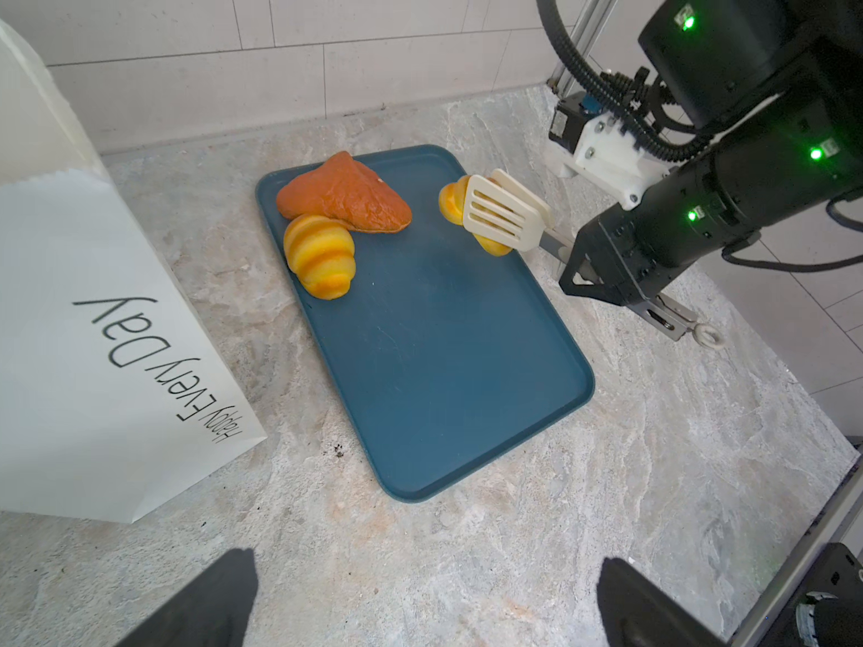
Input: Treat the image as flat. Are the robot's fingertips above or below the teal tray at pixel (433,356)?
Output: below
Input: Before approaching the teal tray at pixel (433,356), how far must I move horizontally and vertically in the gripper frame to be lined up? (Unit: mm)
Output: right 9 millimeters / down 95 millimeters
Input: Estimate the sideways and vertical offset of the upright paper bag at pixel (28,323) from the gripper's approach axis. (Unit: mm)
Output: left 121 millimeters / up 44 millimeters
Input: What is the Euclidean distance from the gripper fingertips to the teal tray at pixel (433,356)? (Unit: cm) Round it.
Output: 31 centimeters
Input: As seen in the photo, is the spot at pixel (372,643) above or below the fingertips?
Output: below
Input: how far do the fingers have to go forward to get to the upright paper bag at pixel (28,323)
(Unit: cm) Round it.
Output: 5 centimeters
